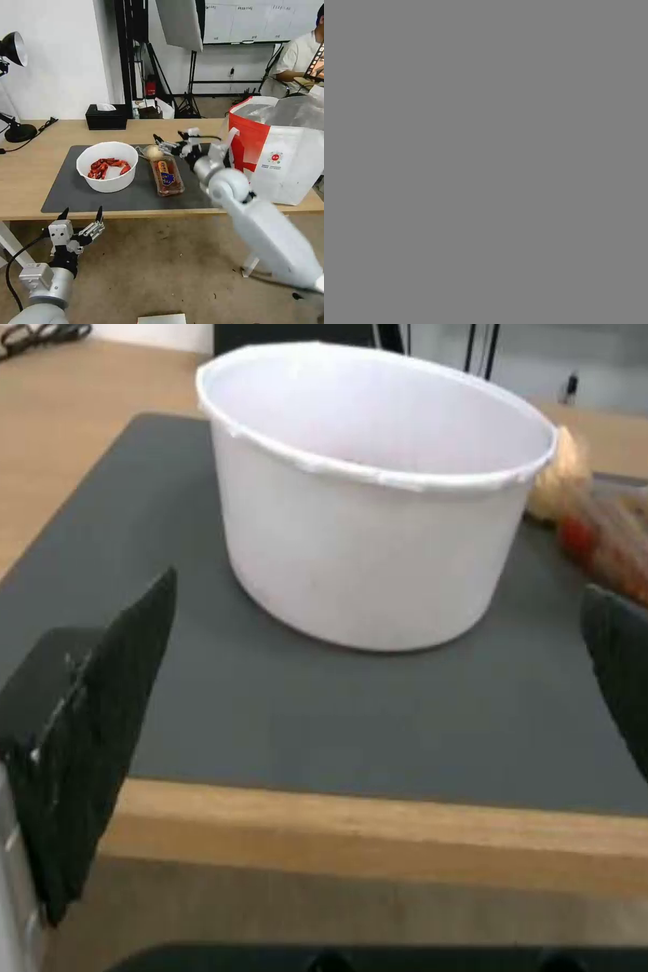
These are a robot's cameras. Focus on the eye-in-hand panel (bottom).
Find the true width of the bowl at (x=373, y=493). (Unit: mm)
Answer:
184 millimeters.
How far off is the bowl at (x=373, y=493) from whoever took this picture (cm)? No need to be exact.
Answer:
27 centimeters.
